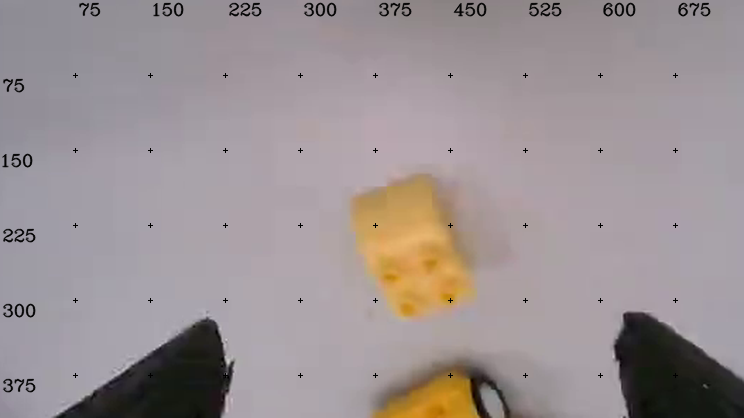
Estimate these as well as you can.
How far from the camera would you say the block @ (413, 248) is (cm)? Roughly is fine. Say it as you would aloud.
twenty centimetres
